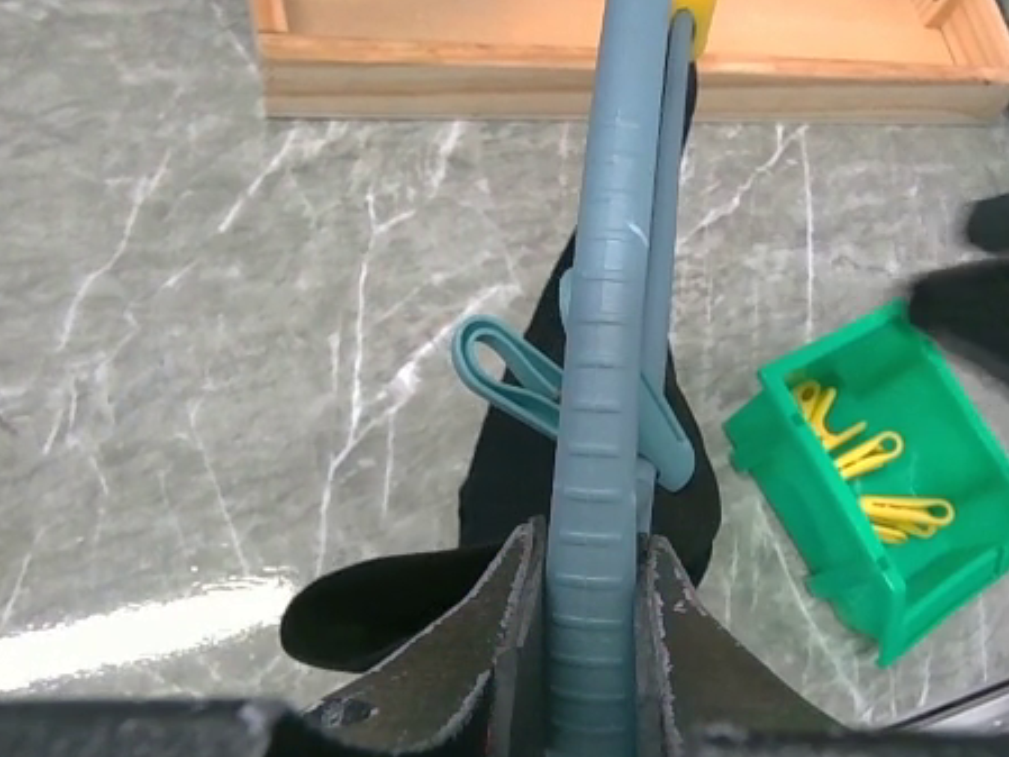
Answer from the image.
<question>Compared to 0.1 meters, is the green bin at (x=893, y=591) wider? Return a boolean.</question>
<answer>true</answer>
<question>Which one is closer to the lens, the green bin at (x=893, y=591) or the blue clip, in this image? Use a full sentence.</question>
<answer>Of the green bin at (x=893, y=591) and the blue clip, the lower depth value goes to the blue clip.</answer>
